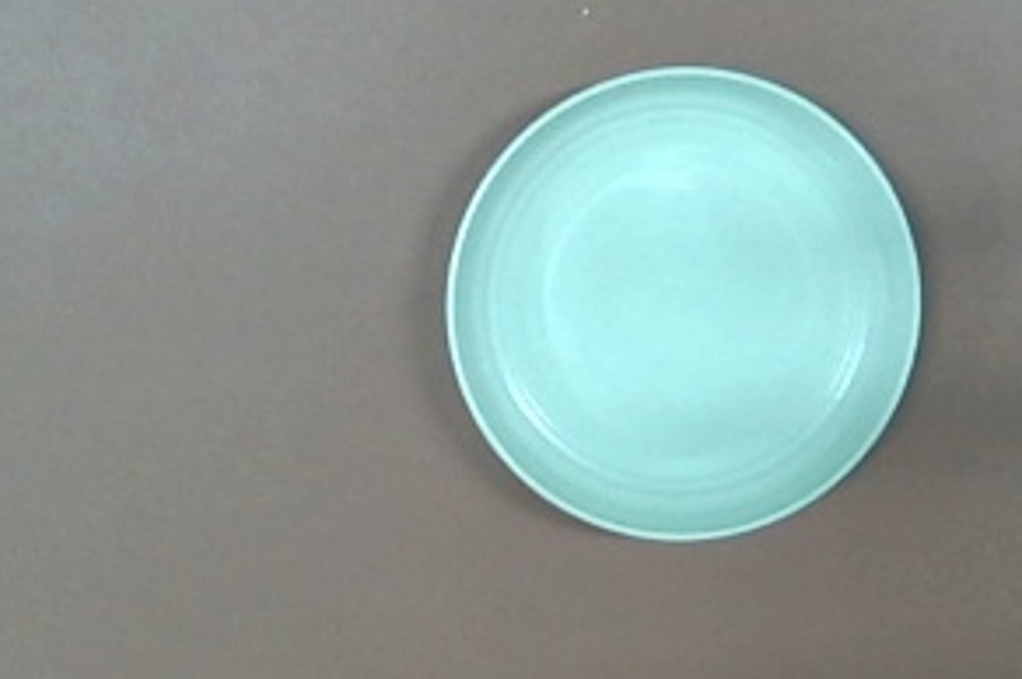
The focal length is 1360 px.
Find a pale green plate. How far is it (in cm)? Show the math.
Position in the image: (684, 281)
Edge pixels: (517, 471), (851, 137)
Size in the image = sqrt((851 - 517)^2 + (471 - 137)^2) = 472 px
Real size: about 18.2 cm
Depth = focal length * real size / size in the image = 1360 * 18.2 / 472 = 52.4 cm
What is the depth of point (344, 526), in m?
0.552
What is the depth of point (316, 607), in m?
0.557
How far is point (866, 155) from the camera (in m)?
0.514
